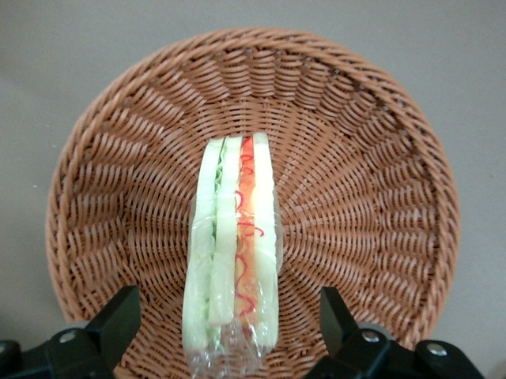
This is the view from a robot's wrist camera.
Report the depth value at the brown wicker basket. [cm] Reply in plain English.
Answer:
Roughly 25.8 centimeters from the viewpoint.
